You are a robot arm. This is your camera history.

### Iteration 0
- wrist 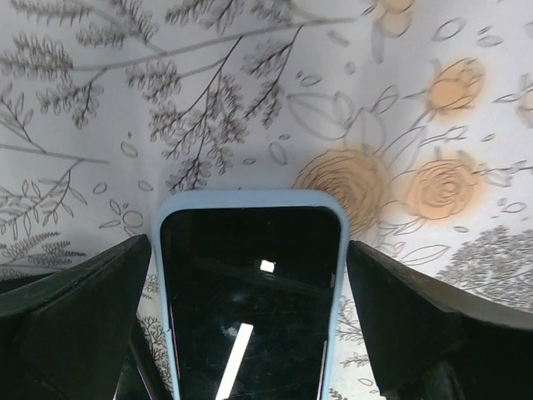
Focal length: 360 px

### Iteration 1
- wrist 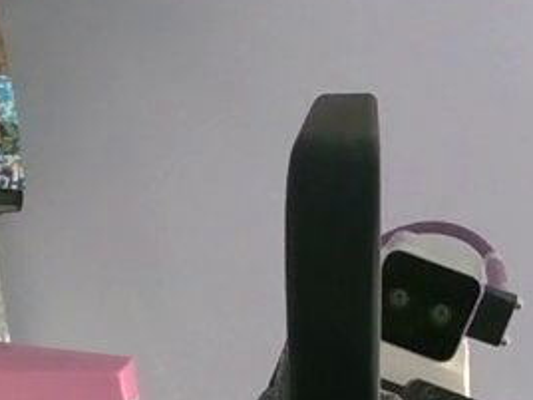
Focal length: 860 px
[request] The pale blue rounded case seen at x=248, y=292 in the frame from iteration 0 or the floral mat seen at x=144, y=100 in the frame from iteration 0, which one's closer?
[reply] floral mat
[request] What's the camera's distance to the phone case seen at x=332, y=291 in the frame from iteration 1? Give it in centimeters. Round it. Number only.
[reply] 10
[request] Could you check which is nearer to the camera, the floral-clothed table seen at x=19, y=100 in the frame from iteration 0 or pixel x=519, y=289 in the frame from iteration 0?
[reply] floral-clothed table seen at x=19, y=100 in the frame from iteration 0
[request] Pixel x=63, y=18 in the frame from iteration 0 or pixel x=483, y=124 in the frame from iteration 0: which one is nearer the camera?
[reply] pixel x=63, y=18 in the frame from iteration 0
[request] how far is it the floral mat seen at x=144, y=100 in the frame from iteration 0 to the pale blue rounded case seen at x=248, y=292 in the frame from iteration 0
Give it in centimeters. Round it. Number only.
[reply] 9
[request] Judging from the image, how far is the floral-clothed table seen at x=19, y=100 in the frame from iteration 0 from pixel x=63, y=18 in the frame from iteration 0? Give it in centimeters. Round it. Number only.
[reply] 3
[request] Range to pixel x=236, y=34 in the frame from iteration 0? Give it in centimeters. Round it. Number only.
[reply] 12
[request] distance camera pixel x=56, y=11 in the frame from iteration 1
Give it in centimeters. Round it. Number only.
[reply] 94
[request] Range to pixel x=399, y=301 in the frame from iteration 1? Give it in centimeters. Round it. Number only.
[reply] 34
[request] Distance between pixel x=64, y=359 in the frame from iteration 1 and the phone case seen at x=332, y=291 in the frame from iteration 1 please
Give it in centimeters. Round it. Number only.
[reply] 51
